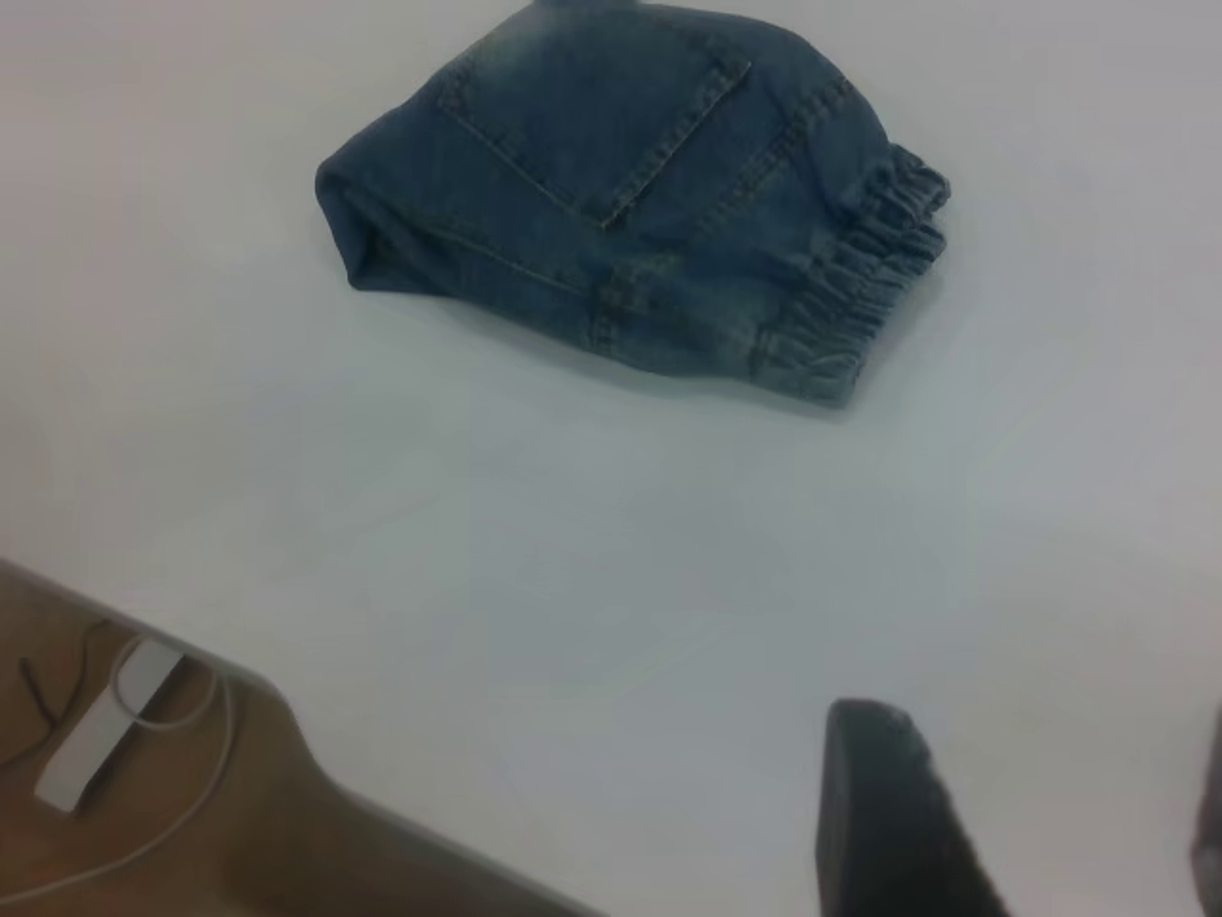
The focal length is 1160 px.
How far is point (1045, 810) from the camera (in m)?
0.406
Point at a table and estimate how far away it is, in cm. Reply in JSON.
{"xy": [669, 574], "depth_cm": 47.2}
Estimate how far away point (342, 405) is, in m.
0.541
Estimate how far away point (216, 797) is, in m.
1.342
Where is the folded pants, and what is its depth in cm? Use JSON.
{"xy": [631, 193], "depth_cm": 53.1}
